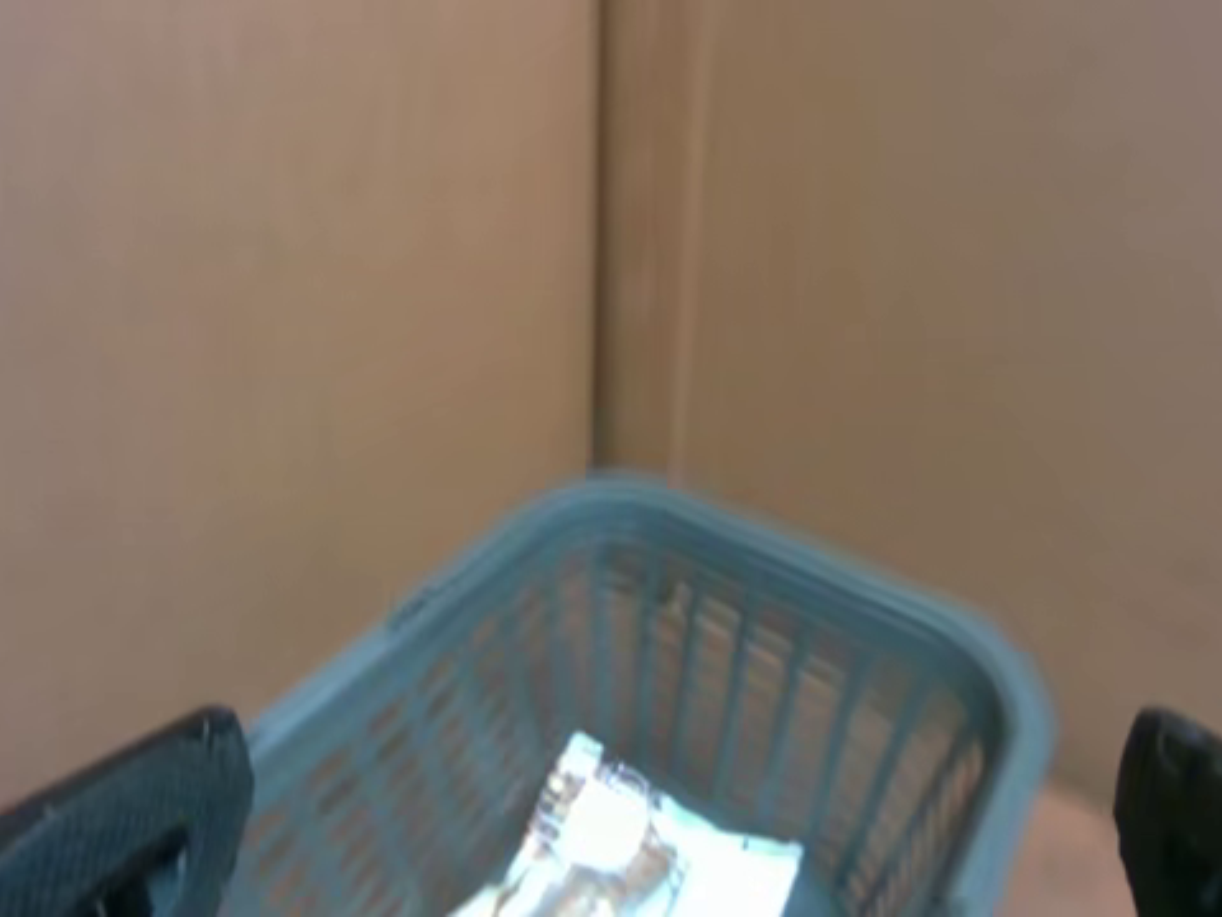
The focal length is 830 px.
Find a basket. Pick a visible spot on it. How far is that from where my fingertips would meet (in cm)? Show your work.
Where the fingertips would meet: at (662, 754), depth ≈ 9.5 cm
Basket: at (810, 699), depth ≈ 48.8 cm
Forward = object depth - fingertip depth = 48.8 - 9.5 = 39.3 cm
Right of the fingertips ≈ 8.3 cm
Down from the fingertips ≈ 10.6 cm
Total distance = √(forward² + right² + down²) = √(39.3² + 8.3² + 10.6²) = 41.5 cm
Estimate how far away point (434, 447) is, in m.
0.610
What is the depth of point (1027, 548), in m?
0.609
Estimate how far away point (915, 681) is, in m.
0.437
